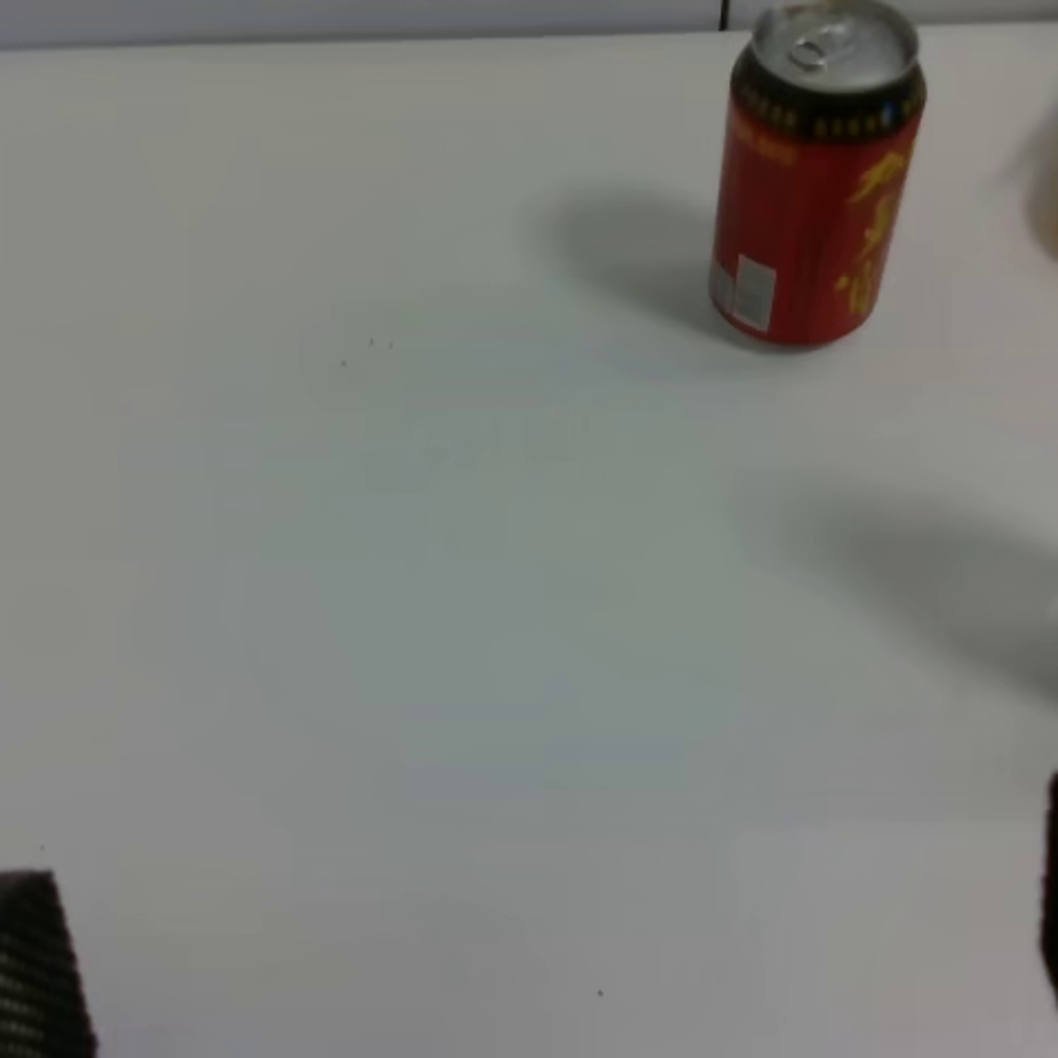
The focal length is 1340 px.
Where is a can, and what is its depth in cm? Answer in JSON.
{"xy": [826, 80], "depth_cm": 41.9}
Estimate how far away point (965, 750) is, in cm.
39.5
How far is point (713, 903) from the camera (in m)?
0.366
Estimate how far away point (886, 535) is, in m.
0.446
